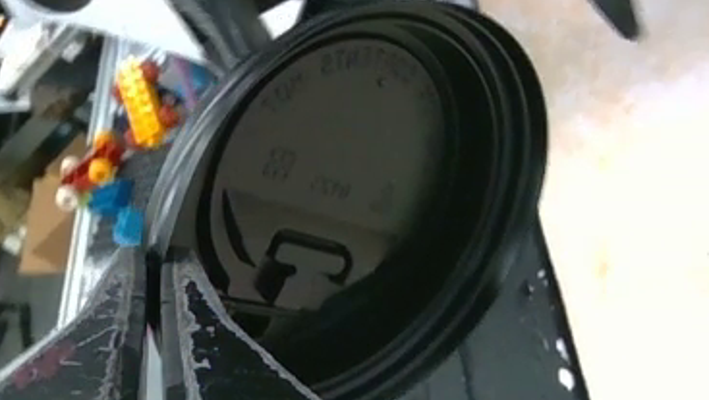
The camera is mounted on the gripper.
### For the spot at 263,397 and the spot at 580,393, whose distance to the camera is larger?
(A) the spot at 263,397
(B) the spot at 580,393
(B)

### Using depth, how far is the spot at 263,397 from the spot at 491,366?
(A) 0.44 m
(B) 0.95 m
(A)

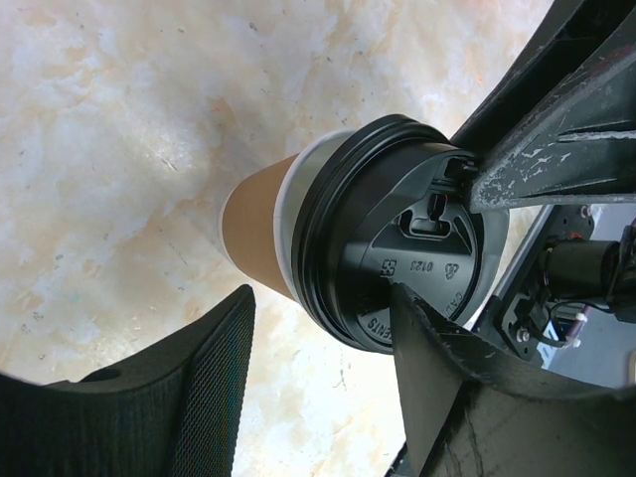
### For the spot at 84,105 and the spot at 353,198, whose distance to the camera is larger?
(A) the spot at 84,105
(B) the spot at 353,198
(A)

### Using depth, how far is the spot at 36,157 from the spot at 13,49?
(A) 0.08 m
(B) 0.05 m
(B)

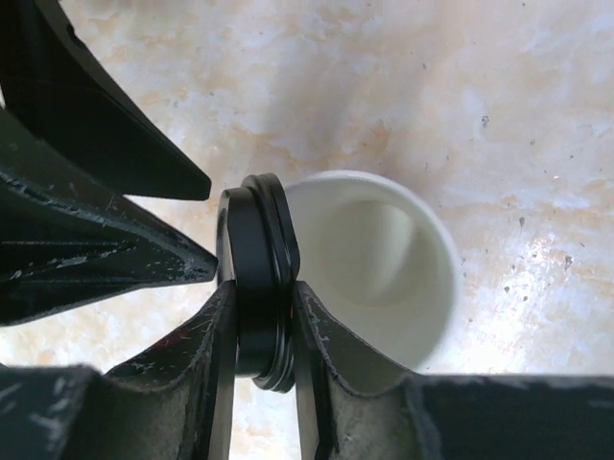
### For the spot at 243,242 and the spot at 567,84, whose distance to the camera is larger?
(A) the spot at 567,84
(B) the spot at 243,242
(A)

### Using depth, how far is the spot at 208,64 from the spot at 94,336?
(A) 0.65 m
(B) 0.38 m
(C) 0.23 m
(C)

